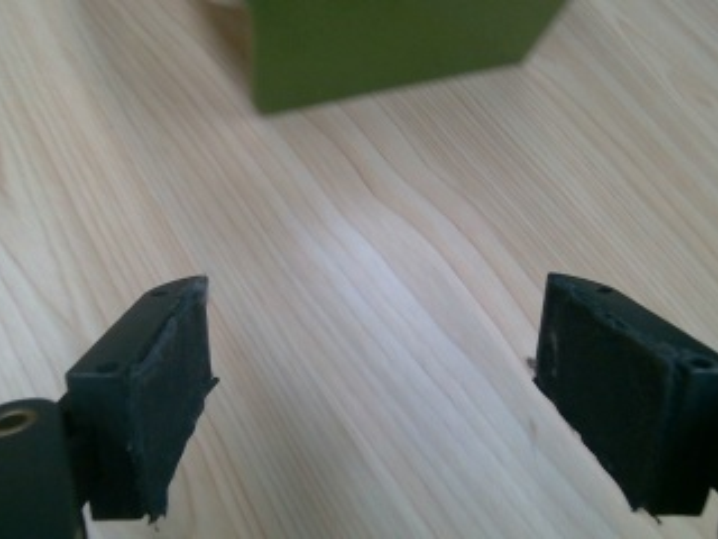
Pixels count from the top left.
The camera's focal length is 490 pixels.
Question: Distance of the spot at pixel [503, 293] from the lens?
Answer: It's roughly 7.2 in from the lens.

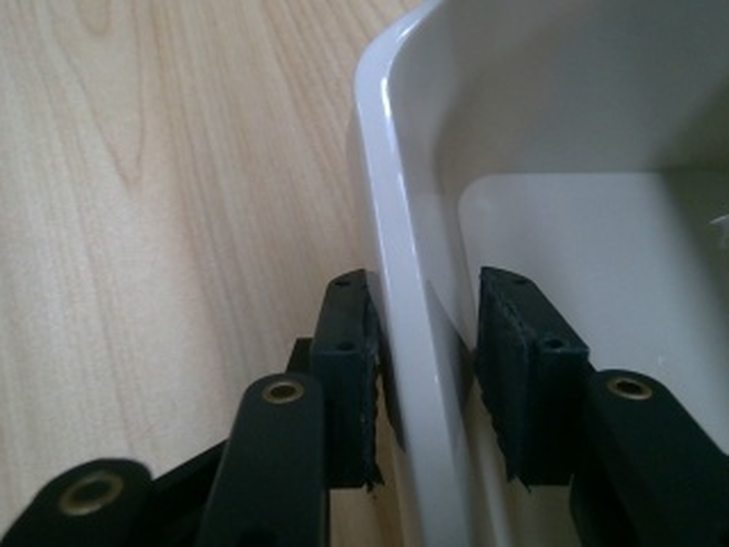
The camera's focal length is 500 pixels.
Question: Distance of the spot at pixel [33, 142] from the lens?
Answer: It's roughly 5.3 in from the lens.

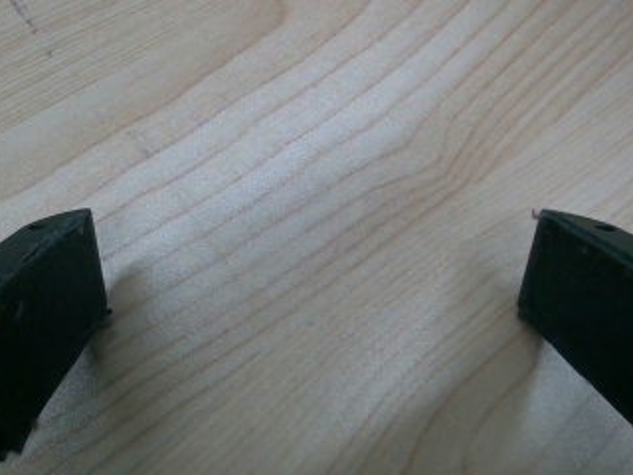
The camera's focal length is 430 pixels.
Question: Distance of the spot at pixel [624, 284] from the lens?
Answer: It's roughly 2.8 in from the lens.

